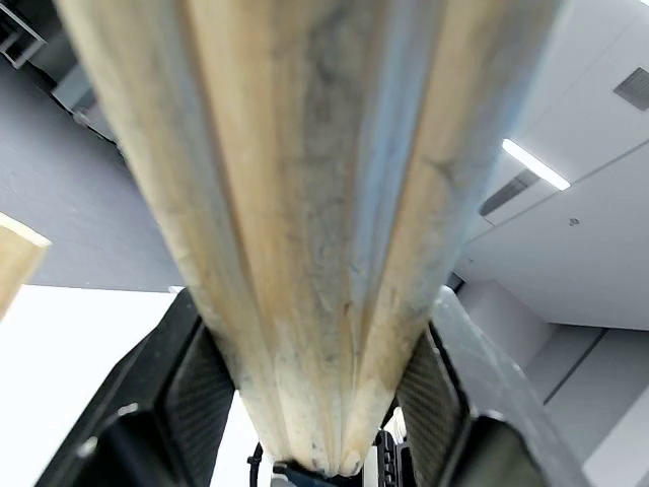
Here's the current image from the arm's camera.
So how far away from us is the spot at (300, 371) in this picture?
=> 2.6 inches.
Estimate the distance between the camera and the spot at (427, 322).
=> 2.4 inches.
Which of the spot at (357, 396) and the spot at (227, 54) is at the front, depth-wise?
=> The spot at (227, 54).
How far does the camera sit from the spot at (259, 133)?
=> 1.5 inches.
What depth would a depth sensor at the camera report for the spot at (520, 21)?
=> 1.2 inches.
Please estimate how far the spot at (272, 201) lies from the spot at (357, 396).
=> 2.1 inches.
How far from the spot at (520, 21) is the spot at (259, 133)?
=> 1.2 inches.
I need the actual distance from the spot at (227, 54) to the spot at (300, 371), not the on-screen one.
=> 2.2 inches.
